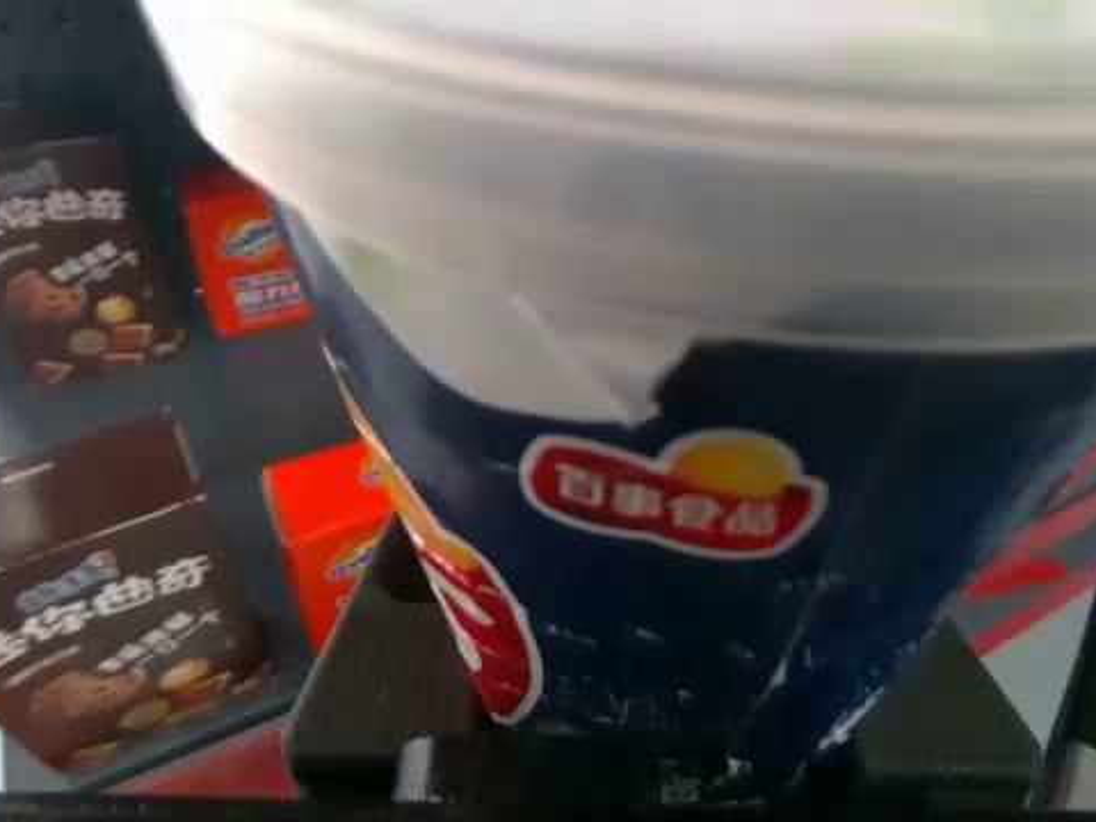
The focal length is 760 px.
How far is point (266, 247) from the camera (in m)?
0.45
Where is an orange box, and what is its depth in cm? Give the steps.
Pixel: (243, 259)
Edges: (221, 170), (264, 328)
Size in pixels = √((264 - 221)² + (328 - 170)²) = 164 px
Real size ≈ 10.1 cm
Distance = focal length × real size / size in pixels = 760 × 10.1 / 164 = 46.8 cm
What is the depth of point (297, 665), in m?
0.35
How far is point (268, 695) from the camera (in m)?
0.34
